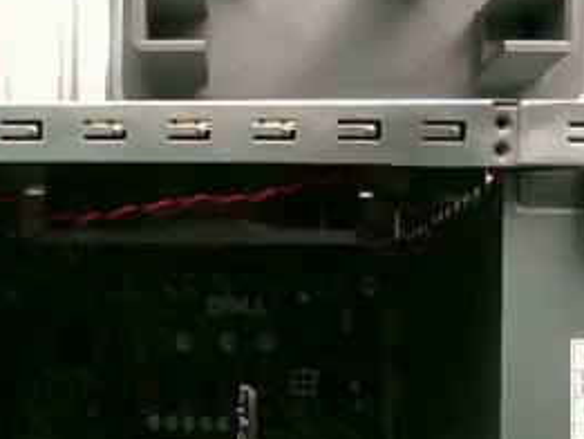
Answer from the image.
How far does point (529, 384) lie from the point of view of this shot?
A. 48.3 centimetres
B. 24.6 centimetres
B
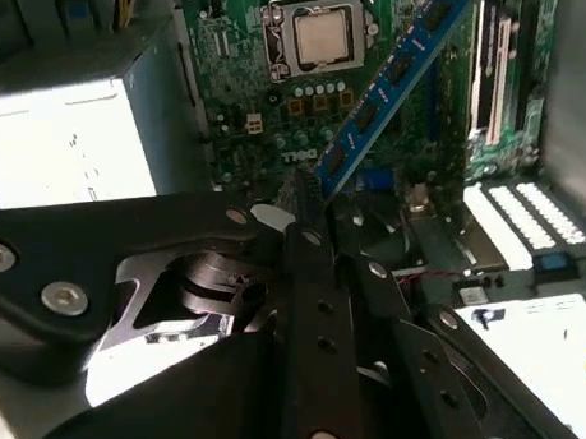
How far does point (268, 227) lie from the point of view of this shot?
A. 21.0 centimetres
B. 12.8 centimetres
B
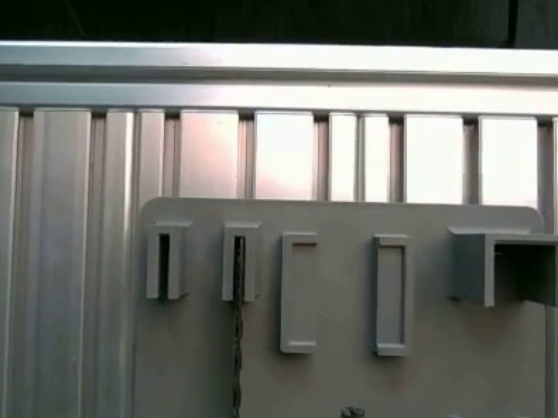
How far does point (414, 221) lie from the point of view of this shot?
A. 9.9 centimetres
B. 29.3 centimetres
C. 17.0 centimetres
B
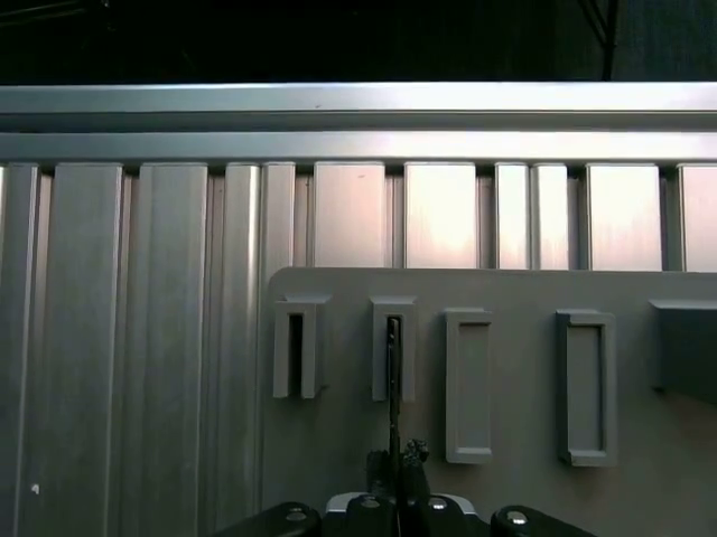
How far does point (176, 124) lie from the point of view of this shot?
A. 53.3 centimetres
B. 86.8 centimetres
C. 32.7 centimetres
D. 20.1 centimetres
D
